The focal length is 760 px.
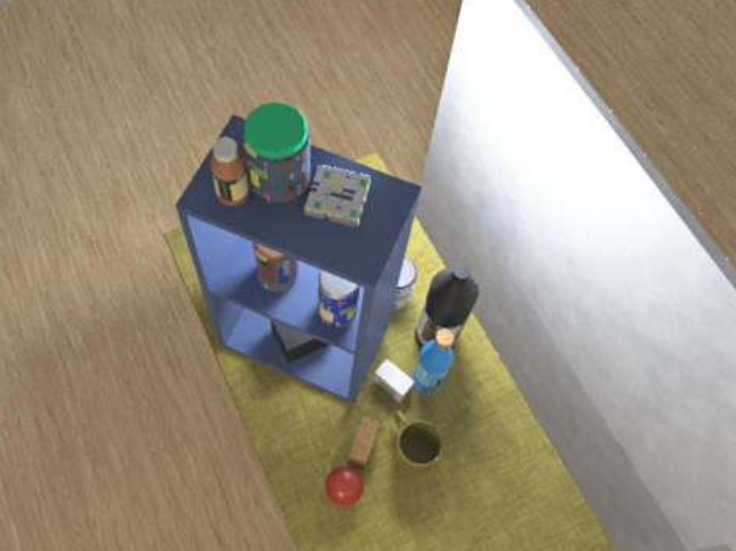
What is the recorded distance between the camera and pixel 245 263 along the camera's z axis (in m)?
1.299

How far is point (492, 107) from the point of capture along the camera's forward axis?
4.962ft

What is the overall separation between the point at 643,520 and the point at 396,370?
0.633 m

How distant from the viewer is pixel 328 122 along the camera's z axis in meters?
2.650

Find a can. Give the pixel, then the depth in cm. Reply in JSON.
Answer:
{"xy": [336, 299], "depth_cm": 115.6}

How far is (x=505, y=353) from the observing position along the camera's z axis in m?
1.961

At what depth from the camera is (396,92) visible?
2.726m

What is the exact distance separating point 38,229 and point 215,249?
1.432m

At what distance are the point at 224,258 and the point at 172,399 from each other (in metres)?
1.030

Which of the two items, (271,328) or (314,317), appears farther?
(271,328)

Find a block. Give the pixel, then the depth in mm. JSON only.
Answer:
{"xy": [393, 380], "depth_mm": 1472}

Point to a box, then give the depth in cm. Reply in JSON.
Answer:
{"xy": [338, 195], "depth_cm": 103.2}

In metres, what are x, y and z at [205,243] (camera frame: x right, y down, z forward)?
(-0.253, -0.051, 1.166)

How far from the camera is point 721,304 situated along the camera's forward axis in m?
1.126

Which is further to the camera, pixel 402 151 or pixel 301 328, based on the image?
pixel 402 151

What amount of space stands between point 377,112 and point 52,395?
142.5 centimetres

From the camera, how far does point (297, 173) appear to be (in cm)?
98.7

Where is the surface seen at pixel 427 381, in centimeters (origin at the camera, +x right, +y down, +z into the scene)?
(11.4, 20.3, 145.7)

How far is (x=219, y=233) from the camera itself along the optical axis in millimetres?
1214

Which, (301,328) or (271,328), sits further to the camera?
(271,328)

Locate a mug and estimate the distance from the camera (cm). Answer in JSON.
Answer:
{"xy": [416, 446], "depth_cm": 146.7}
